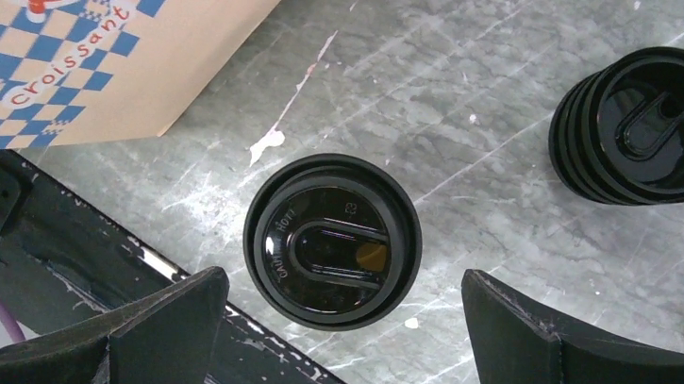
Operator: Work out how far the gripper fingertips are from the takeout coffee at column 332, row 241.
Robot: 4.6 centimetres
